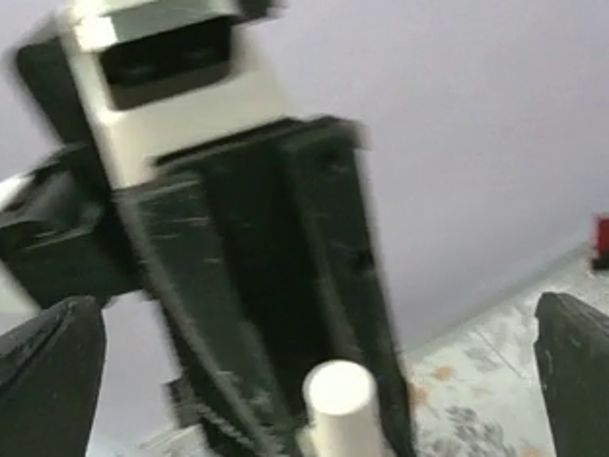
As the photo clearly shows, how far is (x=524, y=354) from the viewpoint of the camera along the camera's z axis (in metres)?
0.759

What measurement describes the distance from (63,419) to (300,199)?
13.1cm

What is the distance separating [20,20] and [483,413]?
20.31 inches

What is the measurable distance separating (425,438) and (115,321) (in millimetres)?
326

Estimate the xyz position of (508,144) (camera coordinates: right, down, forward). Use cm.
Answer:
(20.8, -8.5, 85.1)

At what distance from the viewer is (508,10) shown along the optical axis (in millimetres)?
789

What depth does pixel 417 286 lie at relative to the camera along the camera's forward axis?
90.1cm

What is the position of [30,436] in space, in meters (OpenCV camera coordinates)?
(-0.038, 0.029, 0.116)

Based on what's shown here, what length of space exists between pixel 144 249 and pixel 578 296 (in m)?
0.625

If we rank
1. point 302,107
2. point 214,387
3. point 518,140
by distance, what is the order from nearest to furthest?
point 214,387
point 302,107
point 518,140

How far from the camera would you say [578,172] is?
0.881 meters

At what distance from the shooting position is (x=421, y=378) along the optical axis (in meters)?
0.797

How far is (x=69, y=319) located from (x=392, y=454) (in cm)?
12.2

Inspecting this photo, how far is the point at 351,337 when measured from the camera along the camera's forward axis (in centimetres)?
24.7

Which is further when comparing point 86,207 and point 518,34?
point 518,34

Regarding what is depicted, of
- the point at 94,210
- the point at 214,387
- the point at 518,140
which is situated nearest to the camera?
the point at 214,387

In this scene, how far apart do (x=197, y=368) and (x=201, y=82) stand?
0.089 m

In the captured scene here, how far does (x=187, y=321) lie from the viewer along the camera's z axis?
0.797ft

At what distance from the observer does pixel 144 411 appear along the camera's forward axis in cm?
90.0

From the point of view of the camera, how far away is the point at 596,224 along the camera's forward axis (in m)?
0.833

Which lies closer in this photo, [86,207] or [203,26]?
[203,26]

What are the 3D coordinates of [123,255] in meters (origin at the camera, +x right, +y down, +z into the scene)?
(-0.078, 0.012, 0.366)

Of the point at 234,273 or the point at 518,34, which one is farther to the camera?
the point at 518,34
